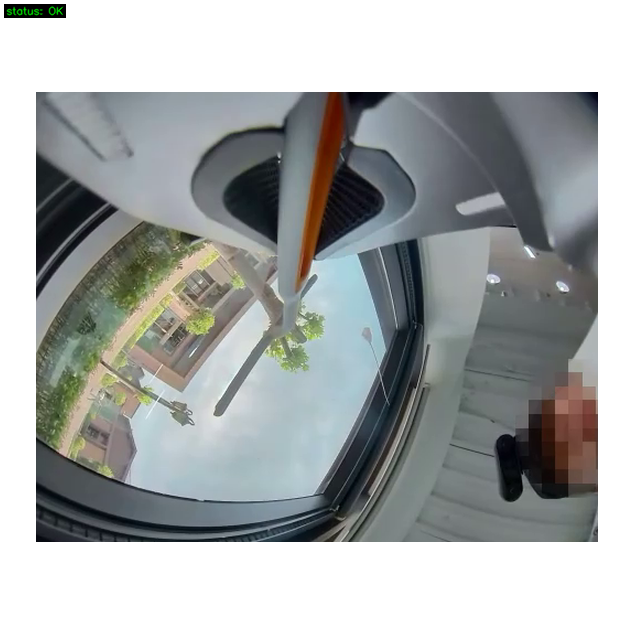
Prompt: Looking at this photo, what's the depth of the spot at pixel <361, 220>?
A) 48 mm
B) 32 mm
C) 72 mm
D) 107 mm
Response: C) 72 mm

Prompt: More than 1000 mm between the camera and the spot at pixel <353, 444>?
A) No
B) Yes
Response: A) No

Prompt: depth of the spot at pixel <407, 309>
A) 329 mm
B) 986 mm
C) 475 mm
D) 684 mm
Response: D) 684 mm

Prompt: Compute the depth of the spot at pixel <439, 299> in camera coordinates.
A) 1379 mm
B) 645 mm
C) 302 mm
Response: B) 645 mm

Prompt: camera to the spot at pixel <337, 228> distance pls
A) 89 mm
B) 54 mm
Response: A) 89 mm

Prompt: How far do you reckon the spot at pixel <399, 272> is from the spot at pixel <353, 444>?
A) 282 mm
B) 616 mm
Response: B) 616 mm

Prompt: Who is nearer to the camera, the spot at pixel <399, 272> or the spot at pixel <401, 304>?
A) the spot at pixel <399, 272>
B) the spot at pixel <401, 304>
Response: A) the spot at pixel <399, 272>

